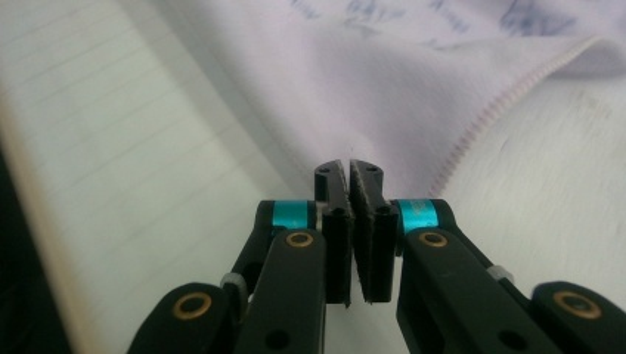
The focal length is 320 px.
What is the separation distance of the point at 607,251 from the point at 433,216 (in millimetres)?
86

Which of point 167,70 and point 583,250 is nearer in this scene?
point 583,250

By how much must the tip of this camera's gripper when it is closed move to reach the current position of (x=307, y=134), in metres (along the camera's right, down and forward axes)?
(-0.011, -0.022, 0.004)

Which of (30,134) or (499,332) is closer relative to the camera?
(499,332)

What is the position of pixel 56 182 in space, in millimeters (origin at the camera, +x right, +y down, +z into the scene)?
(-114, 3, 142)

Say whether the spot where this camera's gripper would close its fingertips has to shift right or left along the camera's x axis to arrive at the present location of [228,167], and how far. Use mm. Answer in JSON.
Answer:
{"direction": "left", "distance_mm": 46}

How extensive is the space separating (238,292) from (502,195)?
11.1 centimetres

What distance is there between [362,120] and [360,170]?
3.3 centimetres

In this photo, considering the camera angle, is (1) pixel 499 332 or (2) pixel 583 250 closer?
(1) pixel 499 332

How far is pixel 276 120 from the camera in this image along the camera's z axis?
0.128 metres

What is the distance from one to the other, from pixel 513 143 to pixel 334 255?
103 millimetres

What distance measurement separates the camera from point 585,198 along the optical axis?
12.3cm

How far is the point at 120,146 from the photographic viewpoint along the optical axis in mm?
148

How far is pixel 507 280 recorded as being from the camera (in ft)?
0.204

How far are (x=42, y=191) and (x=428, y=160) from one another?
0.530 feet

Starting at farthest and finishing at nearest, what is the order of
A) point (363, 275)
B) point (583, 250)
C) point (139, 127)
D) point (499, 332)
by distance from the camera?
point (139, 127) → point (583, 250) → point (363, 275) → point (499, 332)

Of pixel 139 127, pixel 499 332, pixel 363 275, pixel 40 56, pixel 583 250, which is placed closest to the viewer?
pixel 499 332

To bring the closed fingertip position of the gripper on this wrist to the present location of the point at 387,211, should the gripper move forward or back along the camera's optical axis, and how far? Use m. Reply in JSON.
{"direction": "back", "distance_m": 0.037}

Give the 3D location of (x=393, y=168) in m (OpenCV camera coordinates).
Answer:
(0.027, -0.003, 0.106)

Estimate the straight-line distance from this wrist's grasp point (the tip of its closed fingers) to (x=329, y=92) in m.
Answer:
0.044

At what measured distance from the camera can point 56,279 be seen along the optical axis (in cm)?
12.3

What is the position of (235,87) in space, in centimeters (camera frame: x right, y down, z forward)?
(-3.9, -4.5, 16.1)

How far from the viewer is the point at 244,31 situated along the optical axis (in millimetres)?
164

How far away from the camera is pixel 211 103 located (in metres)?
0.157

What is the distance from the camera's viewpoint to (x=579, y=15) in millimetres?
167

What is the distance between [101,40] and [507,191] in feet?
0.730

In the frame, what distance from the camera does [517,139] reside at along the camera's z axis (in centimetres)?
13.6
